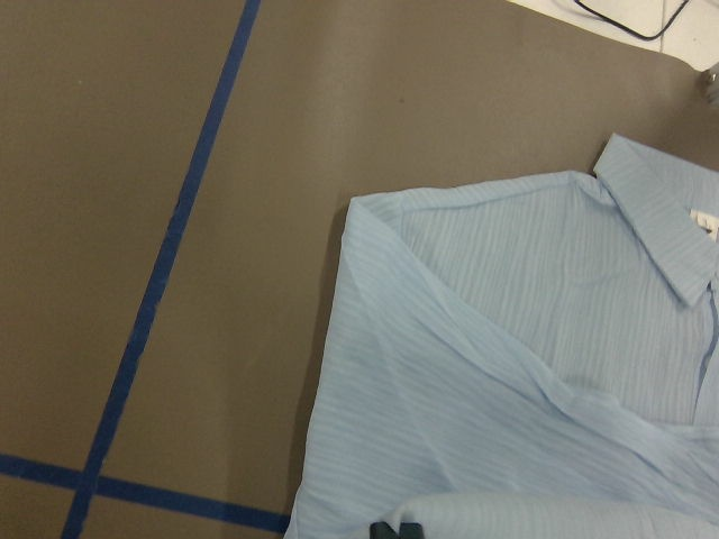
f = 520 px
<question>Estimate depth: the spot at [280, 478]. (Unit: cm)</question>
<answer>30.0 centimeters.</answer>
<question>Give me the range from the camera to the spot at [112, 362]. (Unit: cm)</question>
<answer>29.5 centimeters.</answer>
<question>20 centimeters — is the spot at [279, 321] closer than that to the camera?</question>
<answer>No.</answer>
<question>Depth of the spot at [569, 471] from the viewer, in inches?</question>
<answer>12.8 inches.</answer>
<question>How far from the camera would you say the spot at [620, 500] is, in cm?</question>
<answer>32.3 centimeters.</answer>
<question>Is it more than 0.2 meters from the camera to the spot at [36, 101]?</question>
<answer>Yes.</answer>
